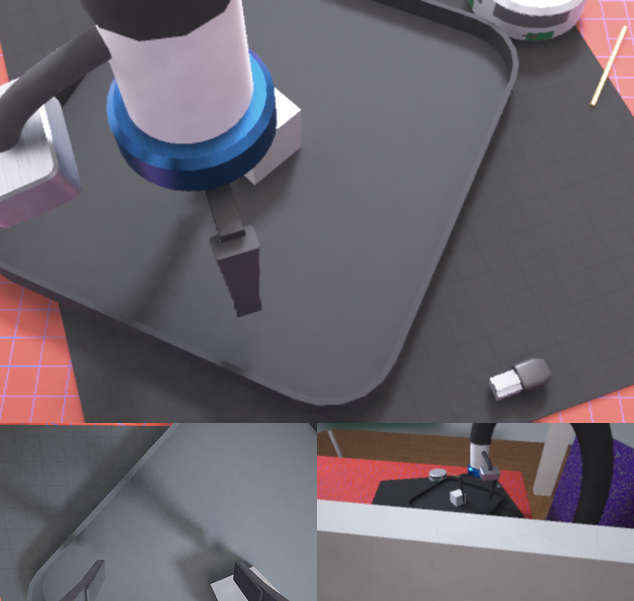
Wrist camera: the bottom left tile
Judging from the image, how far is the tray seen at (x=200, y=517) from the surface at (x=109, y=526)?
7.8 centimeters
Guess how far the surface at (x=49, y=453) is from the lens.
Looks like 15.4 centimeters.
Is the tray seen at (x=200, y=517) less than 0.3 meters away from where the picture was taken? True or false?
true
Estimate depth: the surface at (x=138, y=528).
About 16.6 centimeters from the camera.
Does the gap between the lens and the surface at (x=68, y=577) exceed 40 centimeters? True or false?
false
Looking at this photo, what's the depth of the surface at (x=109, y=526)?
Approximately 16.5 centimeters.
